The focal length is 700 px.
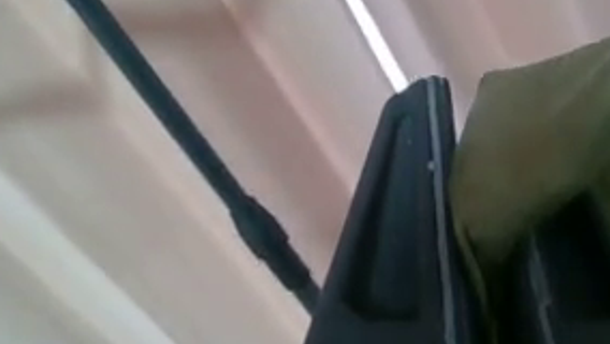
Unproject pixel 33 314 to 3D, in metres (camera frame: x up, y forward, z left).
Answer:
(-0.163, 0.880, 0.308)

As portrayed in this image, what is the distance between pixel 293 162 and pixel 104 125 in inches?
7.98

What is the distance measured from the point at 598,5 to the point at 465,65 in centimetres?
15.3

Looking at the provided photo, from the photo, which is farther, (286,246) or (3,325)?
(3,325)

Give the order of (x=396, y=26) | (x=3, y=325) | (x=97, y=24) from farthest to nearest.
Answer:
1. (x=3, y=325)
2. (x=396, y=26)
3. (x=97, y=24)

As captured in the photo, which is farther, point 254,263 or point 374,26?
point 254,263

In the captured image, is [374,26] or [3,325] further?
[3,325]

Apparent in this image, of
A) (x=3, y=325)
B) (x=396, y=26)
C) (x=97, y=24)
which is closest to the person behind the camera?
(x=97, y=24)

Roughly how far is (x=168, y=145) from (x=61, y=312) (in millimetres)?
246

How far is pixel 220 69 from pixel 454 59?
9.52 inches

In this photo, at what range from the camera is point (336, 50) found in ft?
2.354

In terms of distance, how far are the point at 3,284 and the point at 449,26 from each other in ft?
1.866

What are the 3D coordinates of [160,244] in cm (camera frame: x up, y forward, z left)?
(-8.0, 84.0, 16.0)

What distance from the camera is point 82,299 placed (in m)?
0.861

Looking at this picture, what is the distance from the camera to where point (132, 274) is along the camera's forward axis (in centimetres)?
83.4

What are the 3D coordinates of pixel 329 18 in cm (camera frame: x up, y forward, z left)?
(15.0, 69.1, -2.5)

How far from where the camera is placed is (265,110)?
787 mm

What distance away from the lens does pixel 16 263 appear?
838mm

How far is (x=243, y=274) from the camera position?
0.906 m

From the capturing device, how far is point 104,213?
80.1cm

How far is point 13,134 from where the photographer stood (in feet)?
2.430

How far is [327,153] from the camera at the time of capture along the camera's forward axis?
0.832 meters

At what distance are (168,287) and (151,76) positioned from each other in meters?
0.386
